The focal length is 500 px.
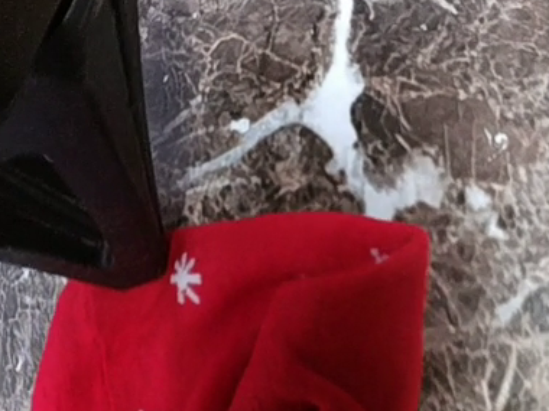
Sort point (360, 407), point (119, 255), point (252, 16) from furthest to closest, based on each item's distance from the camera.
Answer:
point (252, 16), point (119, 255), point (360, 407)

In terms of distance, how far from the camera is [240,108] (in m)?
0.12

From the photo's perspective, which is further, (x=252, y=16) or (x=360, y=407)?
(x=252, y=16)

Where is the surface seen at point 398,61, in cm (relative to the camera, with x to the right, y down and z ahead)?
(2.7, -3.2, 10.4)

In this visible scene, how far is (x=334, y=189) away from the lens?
10.7cm

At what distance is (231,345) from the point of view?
0.341 ft

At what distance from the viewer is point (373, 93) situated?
0.347 feet

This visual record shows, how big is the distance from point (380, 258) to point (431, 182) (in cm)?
2.0

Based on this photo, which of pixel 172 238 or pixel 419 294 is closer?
pixel 419 294

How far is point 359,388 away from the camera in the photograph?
83mm

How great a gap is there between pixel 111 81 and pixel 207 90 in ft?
0.20

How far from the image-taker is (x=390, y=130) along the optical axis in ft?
0.34

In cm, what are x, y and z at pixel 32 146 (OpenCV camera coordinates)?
(-3.3, -0.9, 6.3)

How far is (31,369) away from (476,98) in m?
0.15

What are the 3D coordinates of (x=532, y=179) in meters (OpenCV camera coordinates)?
(0.050, -0.006, 0.088)

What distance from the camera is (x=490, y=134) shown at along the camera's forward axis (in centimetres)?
9.3

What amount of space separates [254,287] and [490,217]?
0.05 metres

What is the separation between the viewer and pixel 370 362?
0.277ft

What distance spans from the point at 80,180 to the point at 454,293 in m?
0.07

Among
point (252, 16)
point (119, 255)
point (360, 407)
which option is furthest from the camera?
point (252, 16)

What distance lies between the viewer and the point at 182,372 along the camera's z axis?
109 millimetres

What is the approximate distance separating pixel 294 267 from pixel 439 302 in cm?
3.0

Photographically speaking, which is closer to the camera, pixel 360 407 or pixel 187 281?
pixel 360 407
